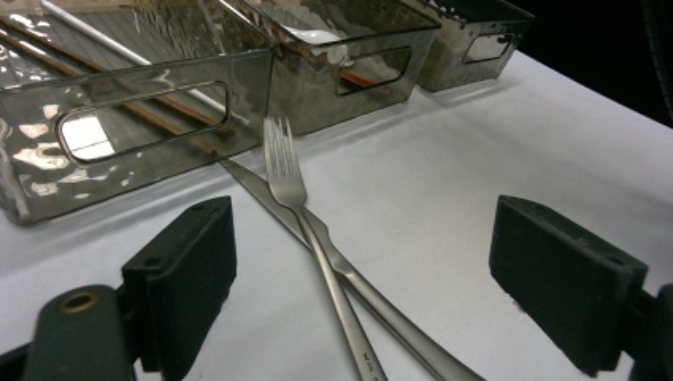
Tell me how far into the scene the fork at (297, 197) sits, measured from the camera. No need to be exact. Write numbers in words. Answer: two hundred twenty-six millimetres
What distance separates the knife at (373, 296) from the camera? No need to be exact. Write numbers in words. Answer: one hundred eighty-seven millimetres
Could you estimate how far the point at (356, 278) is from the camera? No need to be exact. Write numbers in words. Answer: one hundred ninety-two millimetres
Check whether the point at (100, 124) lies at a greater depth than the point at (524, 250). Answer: yes
